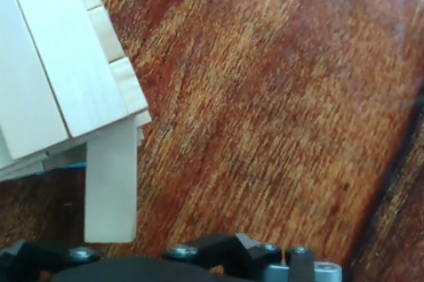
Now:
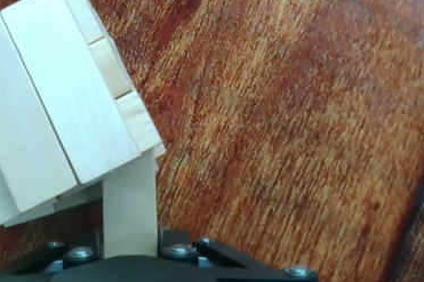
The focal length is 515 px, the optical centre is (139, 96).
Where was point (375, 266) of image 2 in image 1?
[342, 244]
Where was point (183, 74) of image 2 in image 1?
[172, 52]
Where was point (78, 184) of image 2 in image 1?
[68, 137]
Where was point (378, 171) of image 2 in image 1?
[350, 154]
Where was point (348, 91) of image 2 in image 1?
[326, 78]
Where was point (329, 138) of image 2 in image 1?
[306, 121]
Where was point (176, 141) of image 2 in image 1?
[162, 115]
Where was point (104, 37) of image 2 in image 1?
[102, 5]
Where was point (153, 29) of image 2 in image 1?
[147, 7]
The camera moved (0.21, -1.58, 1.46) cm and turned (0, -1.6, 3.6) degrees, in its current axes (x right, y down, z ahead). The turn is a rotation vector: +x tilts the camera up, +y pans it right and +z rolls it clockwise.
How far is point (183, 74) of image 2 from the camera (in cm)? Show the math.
In image 1: (172, 52)
Lens distortion: small
Corrected for the turn = (172, 52) rotated by (0, 1.6, -3.6) degrees = (184, 49)
Shift in y = 49 − 74 = -25 px
Pixels from centre = 49 − 96 = -47 px
Depth = (focal length × move down − pixels from centre × move ahead) / shift = (515 × (-1.58) − (-47) × 1.46) / (-25) = (-813.7 − (-68.62)) / (-25) = -745.08 / (-25) = 29.8 cm
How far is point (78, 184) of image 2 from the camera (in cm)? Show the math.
In image 1: (68, 137)
Lens distortion: small
Corrected for the turn = (68, 137) rotated by (0, 1.6, -3.6) degrees = (85, 141)
Shift in y = 141 − 184 = -43 px
Pixels from centre = 141 − 96 = 45 px
Depth = (focal length × move down − pixels from centre × move ahead) / shift = (515 × (-1.58) − 45 × 1.46) / (-43) = (-813.7 − 65.7) / (-43) = -879.4 / (-43) = 20.5 cm
